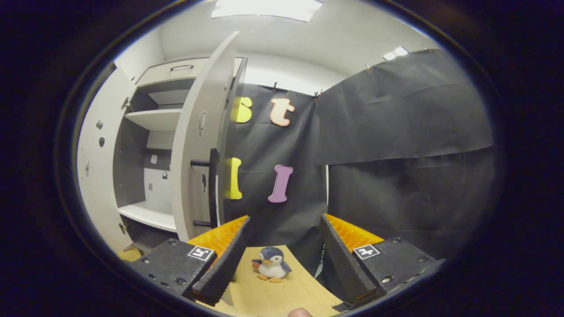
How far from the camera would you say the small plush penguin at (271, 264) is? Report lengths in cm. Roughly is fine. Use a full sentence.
Along the camera's viewing axis, the small plush penguin at (271, 264) is 48 cm out.
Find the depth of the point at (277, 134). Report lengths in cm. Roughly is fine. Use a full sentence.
Relative to the camera, the point at (277, 134) sits at a depth of 97 cm.
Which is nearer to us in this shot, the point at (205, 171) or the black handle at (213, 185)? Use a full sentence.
Weighing the point at (205, 171) against the black handle at (213, 185) for camera distance, the nearer is the black handle at (213, 185).
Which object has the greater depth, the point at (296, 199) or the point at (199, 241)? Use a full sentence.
Looking at the point at (296, 199) and the point at (199, 241), the one further back is the point at (296, 199).
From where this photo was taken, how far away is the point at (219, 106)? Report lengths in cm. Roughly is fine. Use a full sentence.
The image puts the point at (219, 106) at a depth of 30 cm.
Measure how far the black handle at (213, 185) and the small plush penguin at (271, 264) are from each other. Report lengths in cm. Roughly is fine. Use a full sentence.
The straight-line distance between the black handle at (213, 185) and the small plush penguin at (271, 264) is 60 cm.
